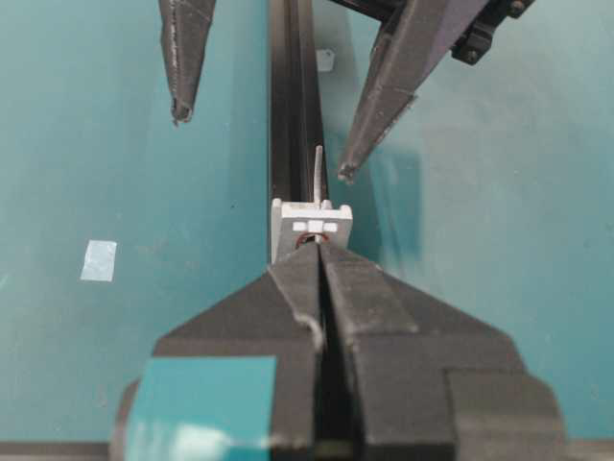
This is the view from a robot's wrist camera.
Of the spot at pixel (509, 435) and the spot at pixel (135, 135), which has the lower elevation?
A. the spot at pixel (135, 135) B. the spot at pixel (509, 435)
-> A.
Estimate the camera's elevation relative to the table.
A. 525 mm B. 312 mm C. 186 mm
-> C.
